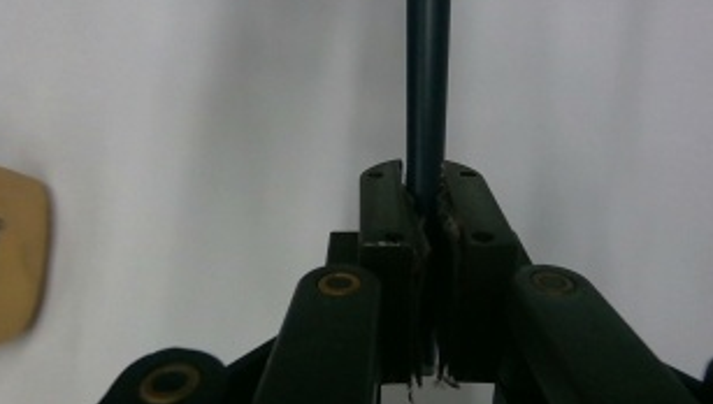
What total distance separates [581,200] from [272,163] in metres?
0.106

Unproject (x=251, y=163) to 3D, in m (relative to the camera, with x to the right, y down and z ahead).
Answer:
(-0.039, -0.015, 0.191)

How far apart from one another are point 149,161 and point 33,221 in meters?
0.063

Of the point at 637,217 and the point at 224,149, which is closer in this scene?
the point at 637,217

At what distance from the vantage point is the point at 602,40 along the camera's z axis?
0.465ft

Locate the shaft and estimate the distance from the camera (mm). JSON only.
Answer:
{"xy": [428, 49], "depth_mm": 76}

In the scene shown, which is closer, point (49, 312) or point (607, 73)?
point (607, 73)

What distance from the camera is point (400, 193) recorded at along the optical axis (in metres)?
0.089

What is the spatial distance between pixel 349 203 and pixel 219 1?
4.35 inches

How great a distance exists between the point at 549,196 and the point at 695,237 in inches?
1.46

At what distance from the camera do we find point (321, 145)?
0.179 meters

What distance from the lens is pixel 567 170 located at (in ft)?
0.462

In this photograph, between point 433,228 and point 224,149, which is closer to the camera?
point 433,228

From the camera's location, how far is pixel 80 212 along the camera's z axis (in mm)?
231

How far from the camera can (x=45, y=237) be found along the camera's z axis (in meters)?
0.232

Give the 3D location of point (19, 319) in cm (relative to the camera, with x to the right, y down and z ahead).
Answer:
(-14.6, 5.1, 22.2)

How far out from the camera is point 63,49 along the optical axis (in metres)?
0.257

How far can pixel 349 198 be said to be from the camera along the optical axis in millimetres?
171
